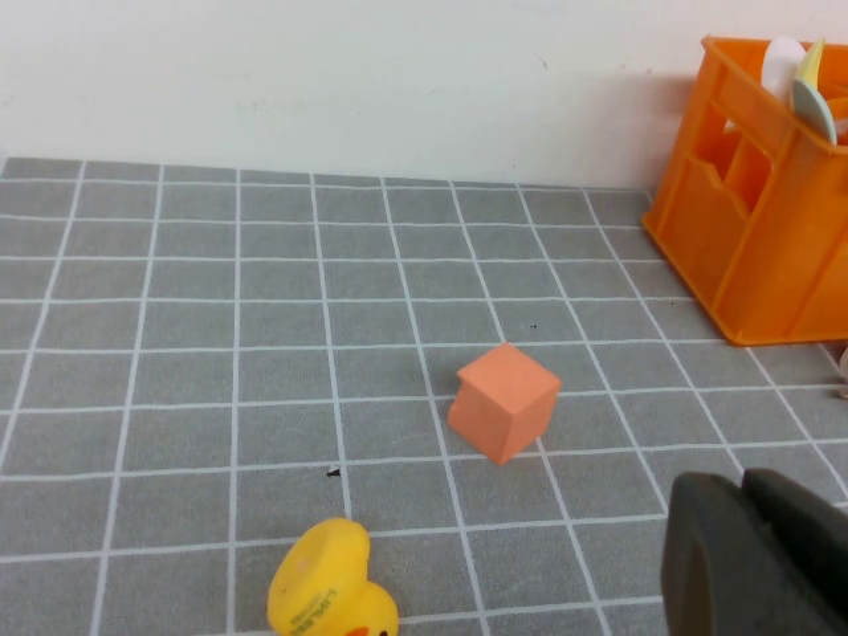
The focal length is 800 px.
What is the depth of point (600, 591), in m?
0.36
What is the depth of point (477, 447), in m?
0.41
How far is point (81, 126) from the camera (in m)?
0.57
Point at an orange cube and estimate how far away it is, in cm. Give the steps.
Pixel: (504, 400)
Endpoints: (469, 441), (534, 361)
Apparent size = √((534 - 469)² + (441 - 361)²) = 103 px
Real size ≈ 5.3 cm
Depth = focal length × real size / apparent size = 800 × 5.3 / 103 = 41.2 cm
